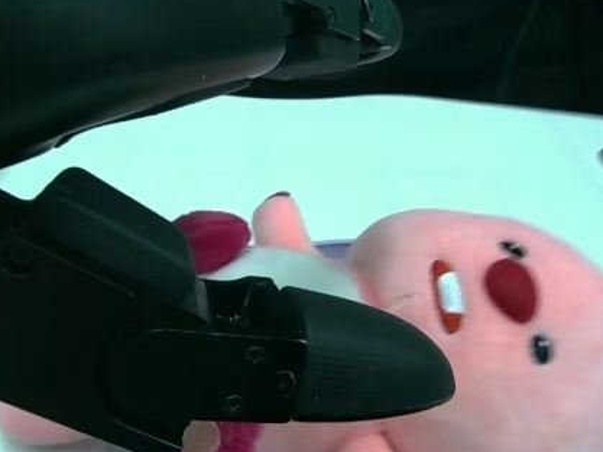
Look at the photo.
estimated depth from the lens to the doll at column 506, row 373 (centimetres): 18.5
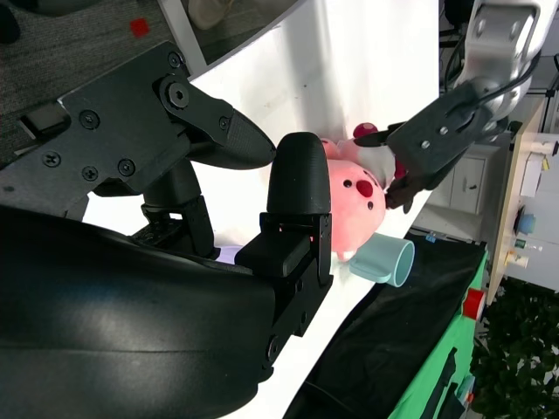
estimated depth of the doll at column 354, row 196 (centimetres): 40.4
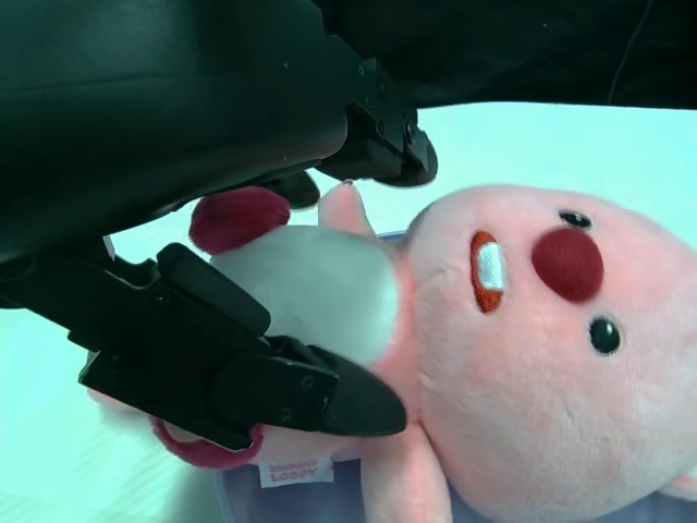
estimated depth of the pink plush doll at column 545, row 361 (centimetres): 11.4
